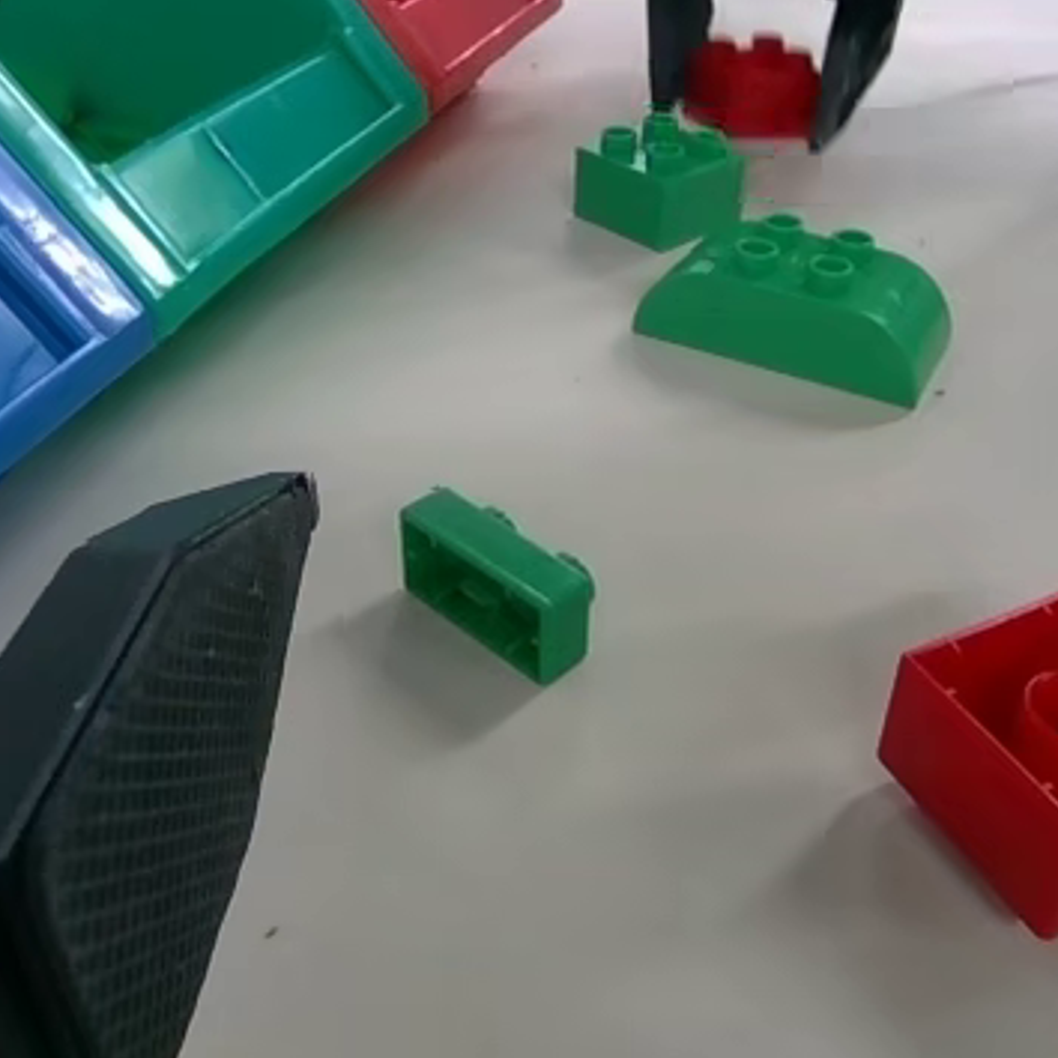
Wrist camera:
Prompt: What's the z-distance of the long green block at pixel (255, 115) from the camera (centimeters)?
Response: Around 24.2 cm.

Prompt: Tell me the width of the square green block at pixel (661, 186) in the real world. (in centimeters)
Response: Around 4.5 cm.

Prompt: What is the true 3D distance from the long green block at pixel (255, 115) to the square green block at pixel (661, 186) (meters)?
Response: Around 0.097 m.

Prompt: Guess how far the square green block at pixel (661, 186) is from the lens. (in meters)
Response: Around 0.287 m.

